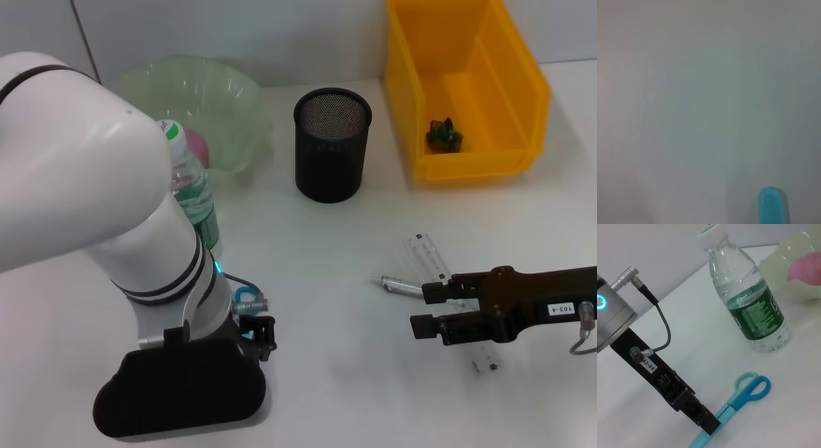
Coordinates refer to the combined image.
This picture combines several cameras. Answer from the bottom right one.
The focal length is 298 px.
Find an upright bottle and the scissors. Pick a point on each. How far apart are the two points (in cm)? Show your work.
Upright bottle: at (748, 304), depth: about 36.5 cm
Scissors: at (740, 399), depth: about 35.5 cm
Offset across the image: about 11.4 cm
Depth offset = 36.5 - 35.5 = 1.0 cm
Distance = sqrt(offset across the image^2 + depth offset^2) = sqrt(11.4^2 + 1.0^2) = 11.4 cm
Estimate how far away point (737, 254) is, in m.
0.352
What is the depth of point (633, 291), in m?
0.862
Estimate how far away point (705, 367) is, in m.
0.465
